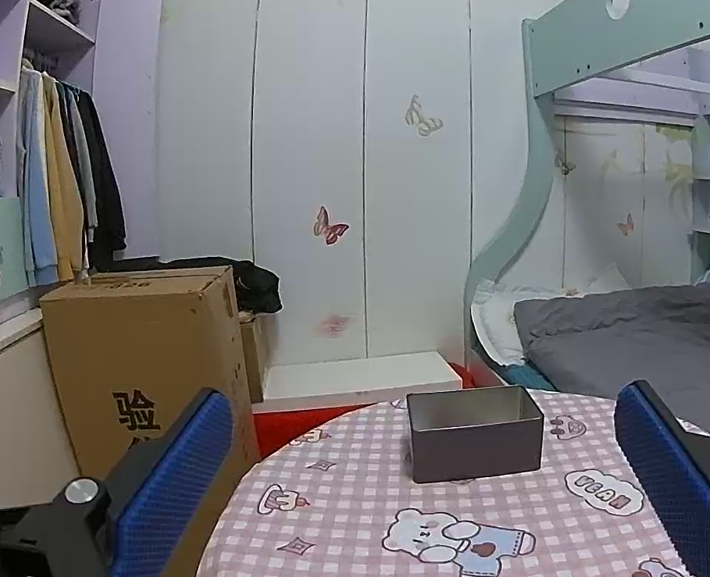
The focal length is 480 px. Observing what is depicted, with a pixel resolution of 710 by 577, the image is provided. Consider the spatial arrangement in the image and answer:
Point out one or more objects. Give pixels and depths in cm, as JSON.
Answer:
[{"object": "gray tin box", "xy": [473, 435], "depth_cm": 47.0}]

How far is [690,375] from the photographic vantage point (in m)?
1.024

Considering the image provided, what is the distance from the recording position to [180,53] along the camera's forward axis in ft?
4.953

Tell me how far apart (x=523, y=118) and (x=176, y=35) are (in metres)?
1.338

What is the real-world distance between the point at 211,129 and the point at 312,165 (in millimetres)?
385

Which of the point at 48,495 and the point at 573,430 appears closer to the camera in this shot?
the point at 573,430

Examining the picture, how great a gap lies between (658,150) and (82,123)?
2.220 metres

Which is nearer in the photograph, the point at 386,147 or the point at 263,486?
the point at 263,486

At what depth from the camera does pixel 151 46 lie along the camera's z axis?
1.444 meters

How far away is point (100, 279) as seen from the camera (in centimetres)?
115.2

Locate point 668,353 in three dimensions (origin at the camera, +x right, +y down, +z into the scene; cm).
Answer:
(89.5, 20.5, 117.6)

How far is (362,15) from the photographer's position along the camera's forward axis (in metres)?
1.547

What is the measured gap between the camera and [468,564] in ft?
1.151

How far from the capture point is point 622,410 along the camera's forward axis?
0.101m

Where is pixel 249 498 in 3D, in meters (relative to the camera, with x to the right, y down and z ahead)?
(-0.116, 0.219, 0.466)

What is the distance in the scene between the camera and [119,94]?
1441mm

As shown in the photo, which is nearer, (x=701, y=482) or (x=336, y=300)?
(x=701, y=482)

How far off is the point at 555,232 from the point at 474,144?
47.5cm
